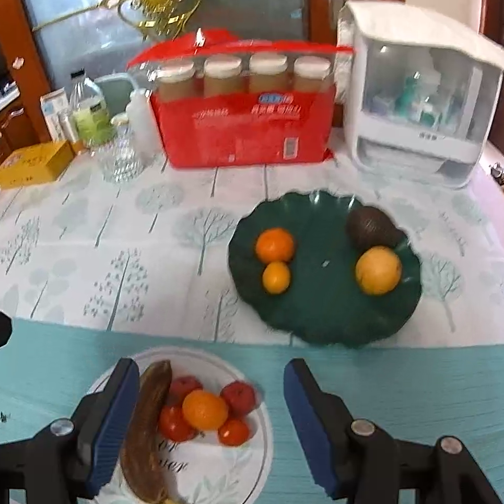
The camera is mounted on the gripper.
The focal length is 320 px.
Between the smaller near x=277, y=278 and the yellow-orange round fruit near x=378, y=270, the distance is 115 millimeters.
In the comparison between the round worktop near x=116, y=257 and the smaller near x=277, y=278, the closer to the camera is the smaller.
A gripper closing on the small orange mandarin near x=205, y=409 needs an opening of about 39 millimeters.
